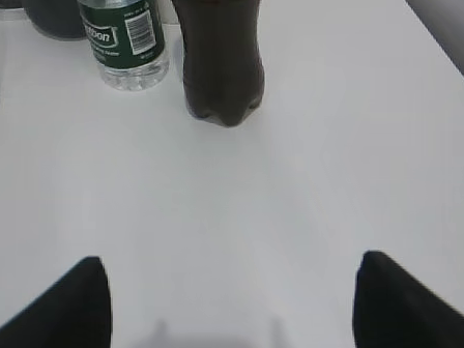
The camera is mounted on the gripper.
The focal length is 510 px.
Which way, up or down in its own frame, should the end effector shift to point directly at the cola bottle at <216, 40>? Up.
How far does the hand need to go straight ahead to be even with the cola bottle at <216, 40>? 22.6 cm.
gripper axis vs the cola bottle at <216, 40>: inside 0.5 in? Nope.
